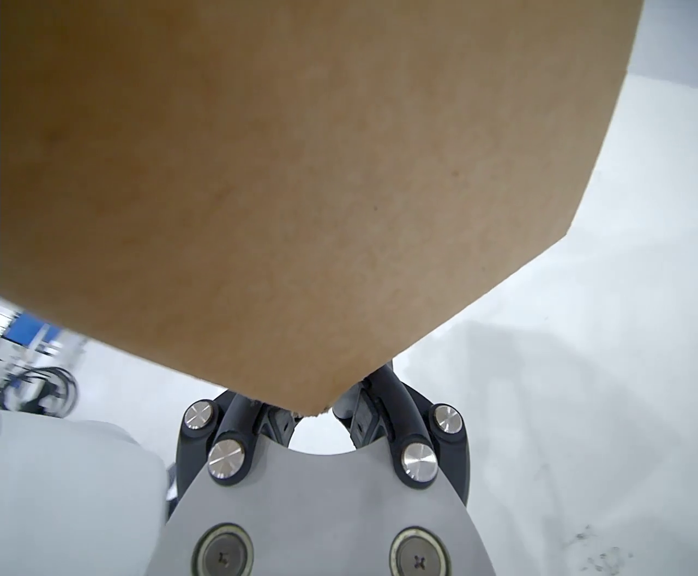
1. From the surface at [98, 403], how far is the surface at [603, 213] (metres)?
Somewhere around 0.965 metres.
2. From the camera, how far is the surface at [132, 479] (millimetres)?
299 millimetres, roughly.
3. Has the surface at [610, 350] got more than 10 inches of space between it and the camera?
nope
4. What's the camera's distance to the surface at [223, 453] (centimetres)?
I'd estimate 6.0 centimetres.
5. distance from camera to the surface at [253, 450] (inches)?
It's roughly 2.4 inches from the lens.
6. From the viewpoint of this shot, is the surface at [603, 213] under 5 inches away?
nope
